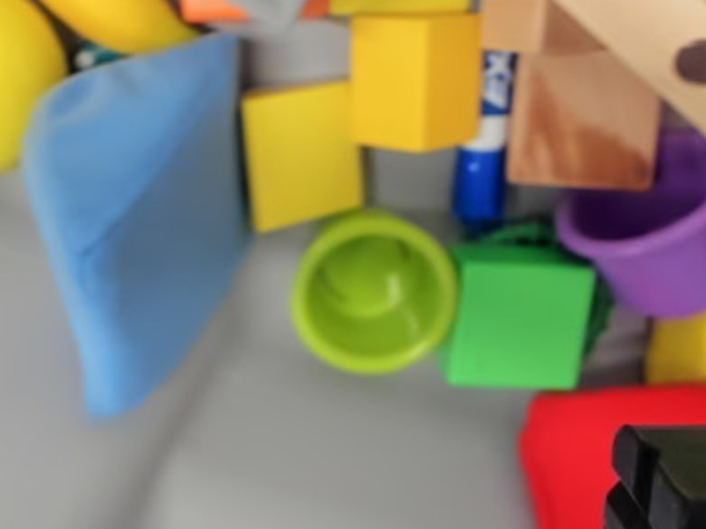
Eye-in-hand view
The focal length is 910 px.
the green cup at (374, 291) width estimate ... 5.4 centimeters
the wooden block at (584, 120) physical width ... 4.5 centimeters
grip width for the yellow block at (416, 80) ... 4.1 centimeters
